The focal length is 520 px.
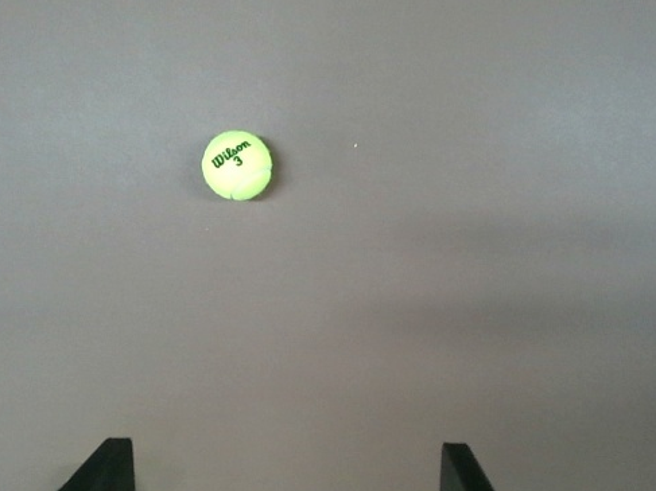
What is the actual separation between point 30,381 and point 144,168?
0.289 metres

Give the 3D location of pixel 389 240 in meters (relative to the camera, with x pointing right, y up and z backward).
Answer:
(0.068, 0.005, -0.574)

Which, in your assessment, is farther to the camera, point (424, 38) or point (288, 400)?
point (288, 400)

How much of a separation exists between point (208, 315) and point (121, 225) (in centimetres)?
13.7

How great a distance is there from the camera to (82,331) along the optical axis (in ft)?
1.934

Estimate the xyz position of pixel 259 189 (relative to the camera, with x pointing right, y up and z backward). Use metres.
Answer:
(-0.069, 0.056, -0.527)

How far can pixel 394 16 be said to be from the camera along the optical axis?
0.543 meters

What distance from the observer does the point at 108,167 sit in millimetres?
565

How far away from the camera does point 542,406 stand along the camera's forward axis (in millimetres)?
600

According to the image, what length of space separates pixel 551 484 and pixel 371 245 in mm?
367

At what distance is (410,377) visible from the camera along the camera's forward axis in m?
0.595

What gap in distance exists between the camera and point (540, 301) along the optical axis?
0.583 metres

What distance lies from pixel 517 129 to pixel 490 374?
27.3 cm

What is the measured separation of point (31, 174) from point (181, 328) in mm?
234

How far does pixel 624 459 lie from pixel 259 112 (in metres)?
0.584

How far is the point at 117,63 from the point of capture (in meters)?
0.550

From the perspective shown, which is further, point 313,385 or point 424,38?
point 313,385

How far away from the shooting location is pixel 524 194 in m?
0.567

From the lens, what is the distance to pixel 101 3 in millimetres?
542

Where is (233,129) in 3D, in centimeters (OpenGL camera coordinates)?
(-10.0, 12.2, -55.9)
